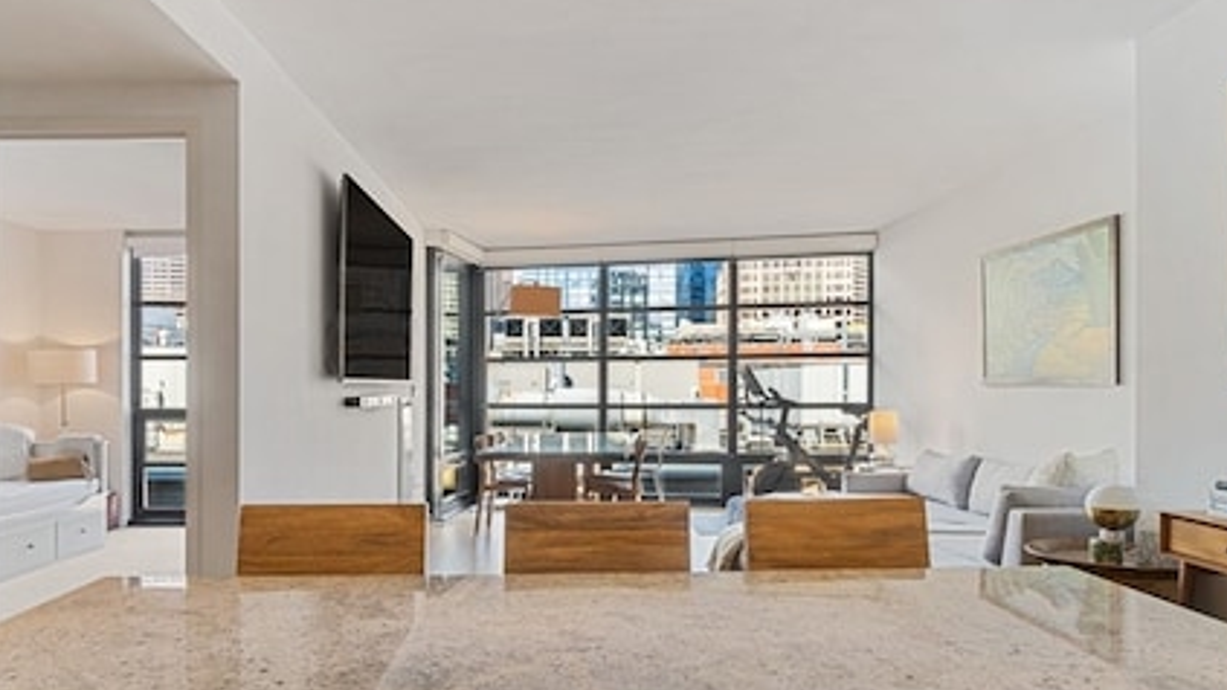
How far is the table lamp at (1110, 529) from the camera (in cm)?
326.0
